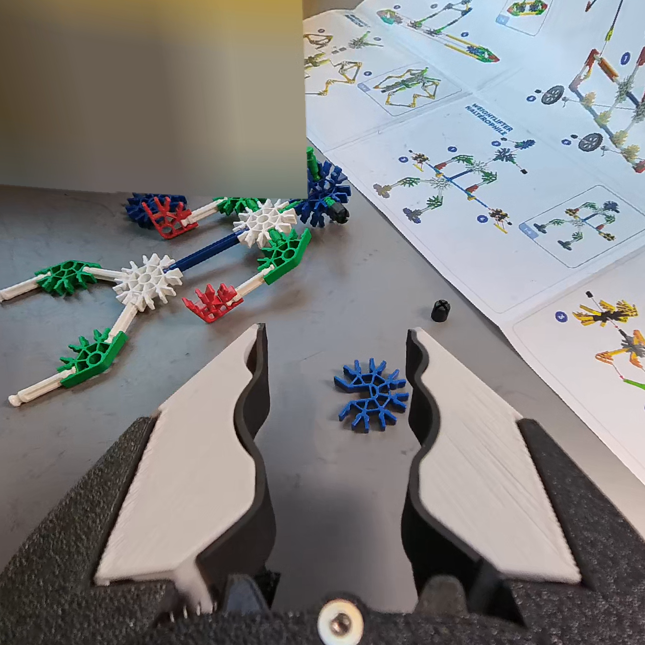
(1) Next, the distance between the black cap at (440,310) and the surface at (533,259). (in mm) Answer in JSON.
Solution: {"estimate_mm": 76}
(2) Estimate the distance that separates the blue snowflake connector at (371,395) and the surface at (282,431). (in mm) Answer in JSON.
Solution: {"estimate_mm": 46}
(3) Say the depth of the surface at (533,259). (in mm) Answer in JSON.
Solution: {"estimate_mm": 238}
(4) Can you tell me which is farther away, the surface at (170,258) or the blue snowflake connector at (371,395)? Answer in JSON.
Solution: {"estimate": "surface at (170,258)"}
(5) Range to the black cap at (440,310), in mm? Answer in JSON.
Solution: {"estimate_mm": 210}
